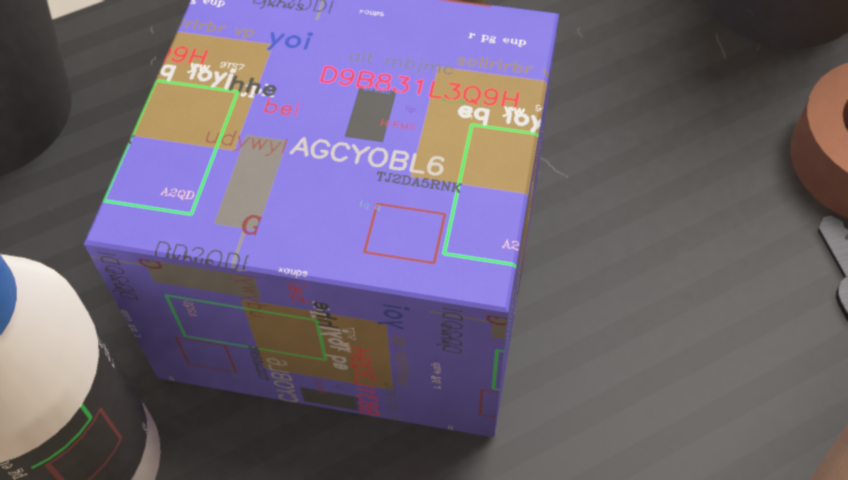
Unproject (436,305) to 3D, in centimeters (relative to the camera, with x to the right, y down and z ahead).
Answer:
(0.3, 1.5, 22.8)

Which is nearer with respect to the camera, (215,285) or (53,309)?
(53,309)

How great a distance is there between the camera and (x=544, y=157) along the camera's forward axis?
33.9 centimetres

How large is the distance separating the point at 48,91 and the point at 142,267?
118 mm

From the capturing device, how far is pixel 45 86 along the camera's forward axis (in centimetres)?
32.7

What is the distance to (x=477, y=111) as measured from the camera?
0.254 meters

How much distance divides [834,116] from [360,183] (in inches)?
6.53

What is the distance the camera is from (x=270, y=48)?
267 mm

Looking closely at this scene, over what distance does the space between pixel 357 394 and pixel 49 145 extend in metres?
0.146

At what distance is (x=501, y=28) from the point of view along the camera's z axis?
269 mm

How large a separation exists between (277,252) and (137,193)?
0.126ft

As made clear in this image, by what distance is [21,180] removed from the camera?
1.106 ft

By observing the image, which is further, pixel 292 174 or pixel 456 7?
pixel 456 7

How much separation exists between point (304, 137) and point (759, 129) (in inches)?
6.68

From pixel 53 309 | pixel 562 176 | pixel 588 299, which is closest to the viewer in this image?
pixel 53 309

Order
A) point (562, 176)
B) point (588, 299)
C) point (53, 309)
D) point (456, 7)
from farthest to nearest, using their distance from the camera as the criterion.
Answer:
point (562, 176) → point (588, 299) → point (456, 7) → point (53, 309)

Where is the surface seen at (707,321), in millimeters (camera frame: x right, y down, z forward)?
(84, 24, 305)

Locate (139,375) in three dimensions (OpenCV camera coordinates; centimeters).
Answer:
(-8.3, 3.9, 29.9)

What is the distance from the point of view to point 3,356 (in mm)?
208

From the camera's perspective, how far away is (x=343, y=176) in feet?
0.801

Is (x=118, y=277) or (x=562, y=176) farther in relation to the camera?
(x=562, y=176)

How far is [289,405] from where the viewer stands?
293mm
